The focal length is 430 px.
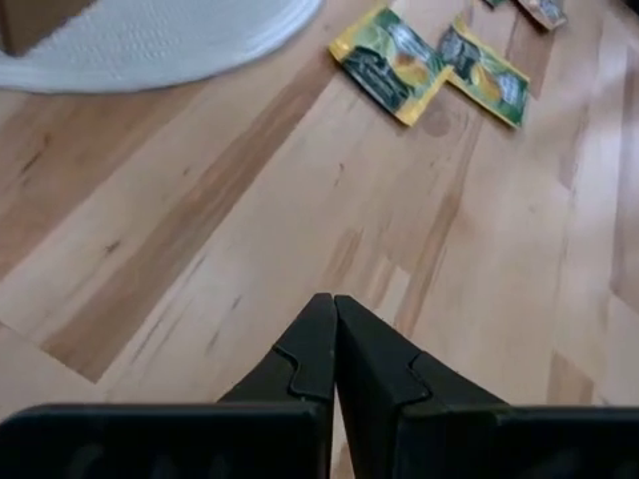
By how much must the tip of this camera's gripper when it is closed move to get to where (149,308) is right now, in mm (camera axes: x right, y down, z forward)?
(-66, 4, 41)

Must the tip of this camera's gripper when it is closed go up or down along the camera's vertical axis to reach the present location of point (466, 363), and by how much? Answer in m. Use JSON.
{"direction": "down", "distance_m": 0.039}

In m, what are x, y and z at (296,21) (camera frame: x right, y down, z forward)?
(-0.013, -0.122, 0.241)

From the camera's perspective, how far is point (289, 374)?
6.5cm

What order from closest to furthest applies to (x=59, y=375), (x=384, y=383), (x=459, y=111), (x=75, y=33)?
(x=384, y=383), (x=59, y=375), (x=75, y=33), (x=459, y=111)

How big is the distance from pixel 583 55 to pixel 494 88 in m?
0.171

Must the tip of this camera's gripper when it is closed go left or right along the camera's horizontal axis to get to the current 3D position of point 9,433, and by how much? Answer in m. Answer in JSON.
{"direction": "left", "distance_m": 0.030}

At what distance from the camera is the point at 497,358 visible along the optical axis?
8.50 inches

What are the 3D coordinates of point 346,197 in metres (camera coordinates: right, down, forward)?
(0.013, -0.020, 0.211)

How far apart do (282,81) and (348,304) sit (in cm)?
15.5

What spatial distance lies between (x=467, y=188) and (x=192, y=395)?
189 millimetres

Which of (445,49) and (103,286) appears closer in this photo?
(103,286)

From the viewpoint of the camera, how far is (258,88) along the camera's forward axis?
0.212 metres

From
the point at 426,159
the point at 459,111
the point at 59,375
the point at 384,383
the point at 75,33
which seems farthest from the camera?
the point at 459,111

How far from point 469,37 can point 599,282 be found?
0.625 feet

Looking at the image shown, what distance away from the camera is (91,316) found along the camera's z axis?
0.463ft

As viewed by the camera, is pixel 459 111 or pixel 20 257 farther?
pixel 459 111

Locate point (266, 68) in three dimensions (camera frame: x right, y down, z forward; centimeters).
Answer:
(-2.7, -8.7, 21.9)

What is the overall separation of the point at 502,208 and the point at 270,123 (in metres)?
0.149

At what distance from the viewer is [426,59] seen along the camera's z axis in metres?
0.278

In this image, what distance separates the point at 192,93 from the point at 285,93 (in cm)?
4.8

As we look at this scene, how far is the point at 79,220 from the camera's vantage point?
0.494 feet

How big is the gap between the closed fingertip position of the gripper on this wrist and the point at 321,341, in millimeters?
32

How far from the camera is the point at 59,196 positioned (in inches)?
5.92

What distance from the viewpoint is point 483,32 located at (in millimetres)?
335

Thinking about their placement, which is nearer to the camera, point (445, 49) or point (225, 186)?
point (225, 186)

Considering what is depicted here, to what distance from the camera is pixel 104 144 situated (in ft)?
0.542
